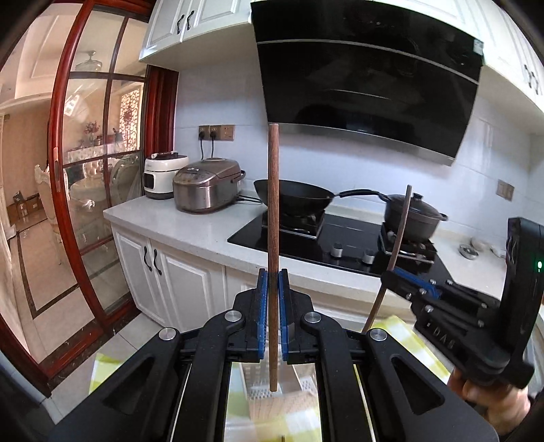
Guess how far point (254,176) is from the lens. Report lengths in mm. 1128 mm
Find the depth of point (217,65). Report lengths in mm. 965 mm
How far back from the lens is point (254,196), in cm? 113.9 cm
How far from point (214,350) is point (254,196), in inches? 43.3 in
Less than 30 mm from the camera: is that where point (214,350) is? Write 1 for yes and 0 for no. 0
